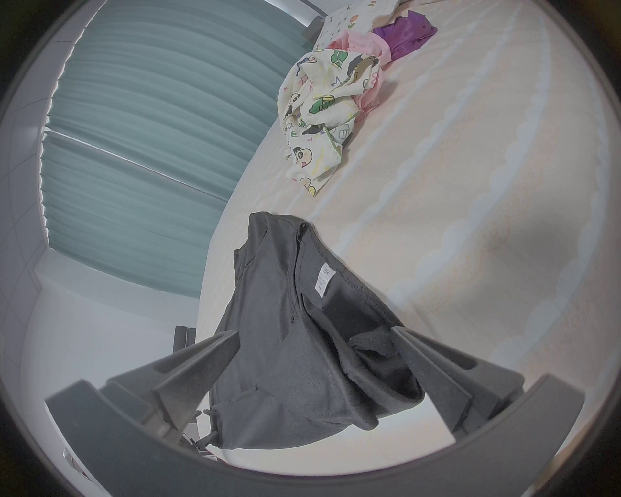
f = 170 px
Please tell me the depth of the spot at pixel (x=445, y=172) as seen from the camera. No need to be exact.
Answer: About 11 cm from the camera.
Camera distance of the spot at pixel (x=180, y=285)? No need to be exact.
Answer: Approximately 201 cm.
How far does the spot at pixel (x=187, y=330) lie from the point of view of this shot? No need to be exact.
Answer: The camera is 181 cm from the spot at pixel (x=187, y=330).
Estimate the camera's range to the spot at pixel (x=313, y=180). No need to be exact.
Answer: I'd say 23 cm.
